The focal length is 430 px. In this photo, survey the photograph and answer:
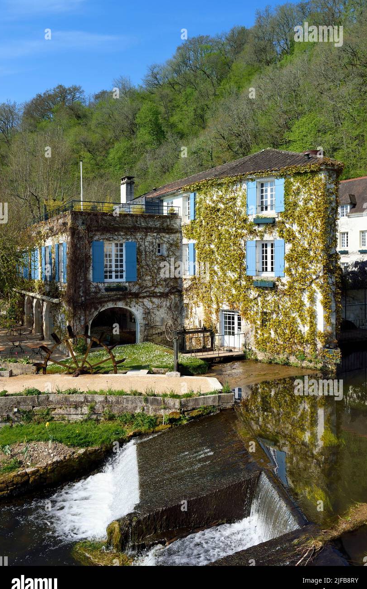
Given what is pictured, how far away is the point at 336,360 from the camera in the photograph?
59.0ft

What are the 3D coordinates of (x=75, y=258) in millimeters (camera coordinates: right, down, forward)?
(-5066, -1676, 20208)

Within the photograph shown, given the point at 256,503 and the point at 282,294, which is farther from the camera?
the point at 282,294

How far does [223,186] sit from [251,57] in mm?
45482

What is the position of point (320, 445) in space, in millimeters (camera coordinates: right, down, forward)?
(3539, 3926, 11219)

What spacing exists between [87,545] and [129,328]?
18.1 metres

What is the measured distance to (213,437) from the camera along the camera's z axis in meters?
11.3

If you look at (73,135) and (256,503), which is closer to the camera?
(256,503)

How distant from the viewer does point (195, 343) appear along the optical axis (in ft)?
69.5

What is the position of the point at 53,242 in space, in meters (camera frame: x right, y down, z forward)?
(-6.90, -2.74, 22.93)

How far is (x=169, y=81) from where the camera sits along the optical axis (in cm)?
6124

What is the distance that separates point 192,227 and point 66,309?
24.8 feet

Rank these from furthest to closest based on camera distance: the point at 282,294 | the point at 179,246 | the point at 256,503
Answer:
the point at 179,246 → the point at 282,294 → the point at 256,503

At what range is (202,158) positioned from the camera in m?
44.6

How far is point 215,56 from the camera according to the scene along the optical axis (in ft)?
200

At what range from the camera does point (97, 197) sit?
43899 millimetres

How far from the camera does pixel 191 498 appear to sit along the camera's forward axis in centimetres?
857

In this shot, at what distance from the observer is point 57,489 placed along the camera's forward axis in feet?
33.8

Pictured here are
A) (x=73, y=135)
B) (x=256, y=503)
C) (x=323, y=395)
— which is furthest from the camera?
(x=73, y=135)

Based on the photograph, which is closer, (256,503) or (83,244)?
(256,503)

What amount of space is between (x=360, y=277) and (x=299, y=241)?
848 centimetres

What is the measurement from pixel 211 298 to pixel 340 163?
334 inches

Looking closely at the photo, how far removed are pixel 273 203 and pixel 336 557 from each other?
49.2 ft
